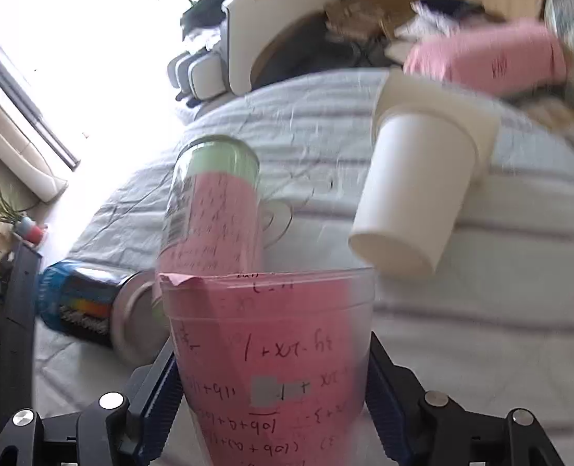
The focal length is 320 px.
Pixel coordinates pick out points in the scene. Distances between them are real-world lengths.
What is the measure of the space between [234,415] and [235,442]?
1.0 centimetres

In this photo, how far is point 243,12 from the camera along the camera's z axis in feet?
4.105

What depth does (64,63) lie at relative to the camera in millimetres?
1947

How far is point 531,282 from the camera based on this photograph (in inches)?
6.16

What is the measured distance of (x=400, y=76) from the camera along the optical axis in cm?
20.3

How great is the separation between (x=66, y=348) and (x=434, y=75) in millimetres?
870

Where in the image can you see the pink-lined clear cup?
[272,369]

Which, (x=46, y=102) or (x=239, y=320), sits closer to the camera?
(x=239, y=320)

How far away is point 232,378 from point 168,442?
0.469 ft

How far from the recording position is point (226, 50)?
4.491ft

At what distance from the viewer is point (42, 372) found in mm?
220

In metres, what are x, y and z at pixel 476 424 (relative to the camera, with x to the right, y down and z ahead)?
(0.051, 0.049, 0.063)

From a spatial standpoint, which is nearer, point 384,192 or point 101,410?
point 101,410

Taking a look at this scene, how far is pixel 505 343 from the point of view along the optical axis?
0.470ft

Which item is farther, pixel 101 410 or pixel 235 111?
pixel 235 111

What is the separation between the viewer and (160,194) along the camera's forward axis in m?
0.312

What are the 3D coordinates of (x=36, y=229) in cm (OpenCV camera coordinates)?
(-170.4, -6.1, 171.3)

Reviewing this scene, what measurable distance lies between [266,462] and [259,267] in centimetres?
12.2
